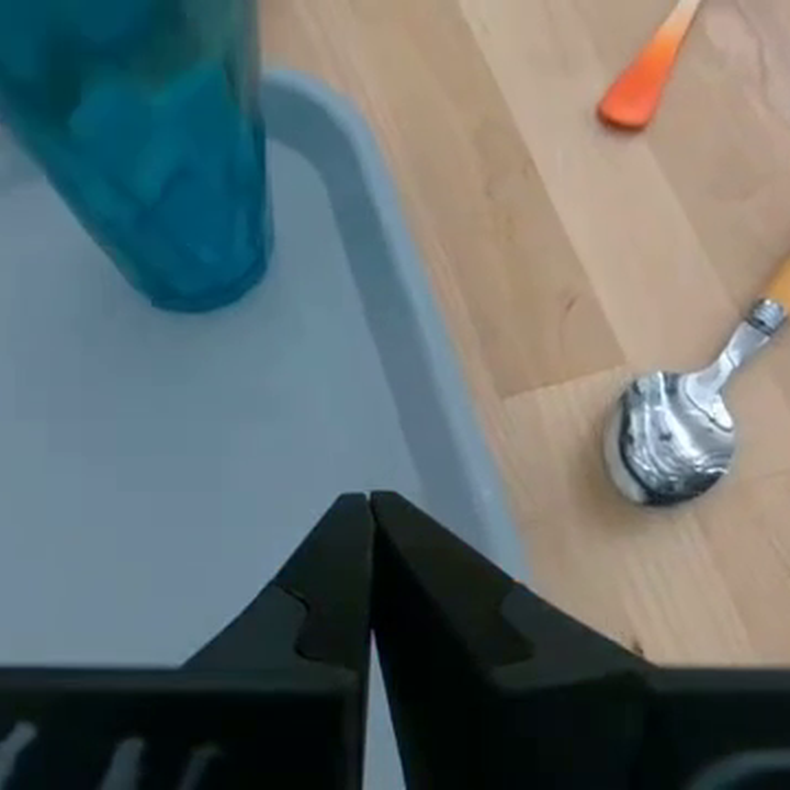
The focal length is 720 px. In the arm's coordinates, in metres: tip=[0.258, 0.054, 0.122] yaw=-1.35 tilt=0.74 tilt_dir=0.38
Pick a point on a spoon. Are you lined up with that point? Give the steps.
Spoon: at (672, 437)
Spot straight below the gripper: (389, 602)
Offset right in the image ≈ 0.092 m
Offset up in the image ≈ 0.048 m
Image right, in the arm's axes = (cos(yaw), sin(yaw)) = (cos(-1.35), sin(-1.35)) = (0.219, -0.976)
Image up, in the arm's axes = (-sin(yaw), cos(yaw)) = (0.976, 0.219)
Move = offset right * image right + offset up * image up = 0.092 * (0.219, -0.976) + 0.048 * (0.976, 0.219) = (0.067, -0.079) m
Goal = tip + move = (0.258, 0.054) + (0.067, -0.079) = (0.325, -0.025) m
Distance to move = sqrt(0.067^2 + (-0.079)^2) = 0.104 m
Lined up (within 0.02 m)? 0.104 >= 0.02, so no
